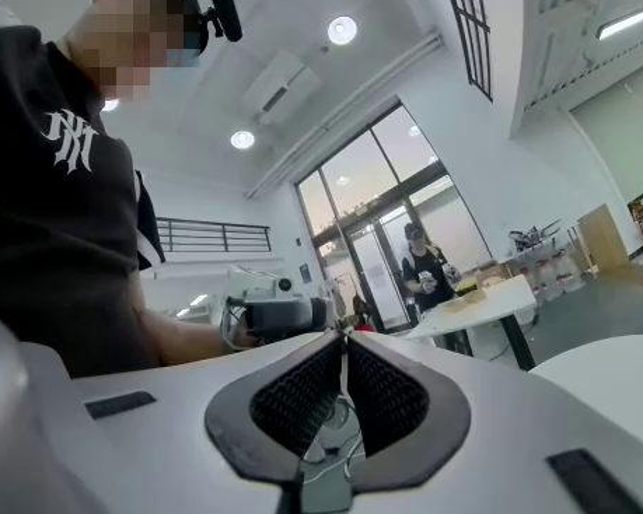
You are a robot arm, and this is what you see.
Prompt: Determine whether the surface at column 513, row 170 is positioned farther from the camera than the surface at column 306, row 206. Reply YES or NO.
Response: NO

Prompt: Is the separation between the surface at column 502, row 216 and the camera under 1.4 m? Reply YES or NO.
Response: NO

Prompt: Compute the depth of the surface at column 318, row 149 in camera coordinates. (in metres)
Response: 4.56

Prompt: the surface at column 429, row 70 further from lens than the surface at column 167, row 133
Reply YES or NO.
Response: NO

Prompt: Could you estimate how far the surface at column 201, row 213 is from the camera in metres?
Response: 4.50

